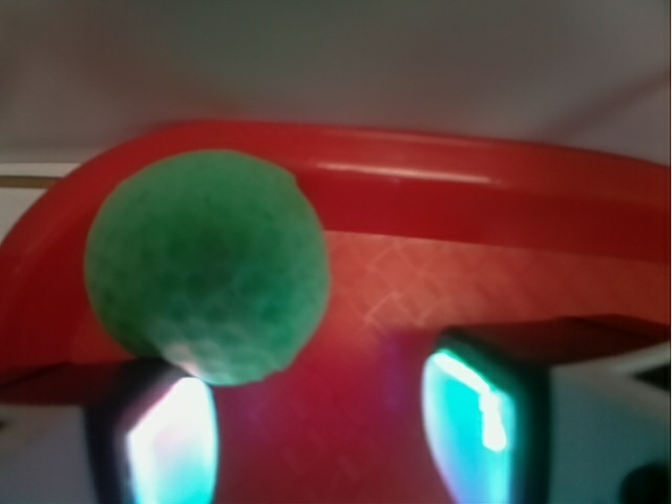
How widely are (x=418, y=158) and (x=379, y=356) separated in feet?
0.164

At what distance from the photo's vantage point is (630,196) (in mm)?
82

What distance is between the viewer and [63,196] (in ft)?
0.267

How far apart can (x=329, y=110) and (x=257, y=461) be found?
0.088 metres

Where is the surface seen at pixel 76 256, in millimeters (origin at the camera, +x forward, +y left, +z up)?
(85, 62, 0)

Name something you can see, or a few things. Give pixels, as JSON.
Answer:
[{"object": "green ball", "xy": [207, 266]}]

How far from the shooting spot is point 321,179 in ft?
0.279

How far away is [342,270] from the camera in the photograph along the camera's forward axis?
0.090 m

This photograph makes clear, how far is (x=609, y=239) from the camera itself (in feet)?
0.285

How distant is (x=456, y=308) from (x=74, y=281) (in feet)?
0.326

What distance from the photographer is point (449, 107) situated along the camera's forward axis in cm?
8.1

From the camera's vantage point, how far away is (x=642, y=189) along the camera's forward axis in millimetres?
82

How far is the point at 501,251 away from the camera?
90mm

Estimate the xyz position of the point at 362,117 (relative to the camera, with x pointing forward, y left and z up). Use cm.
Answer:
(8.6, -1.1, 3.5)
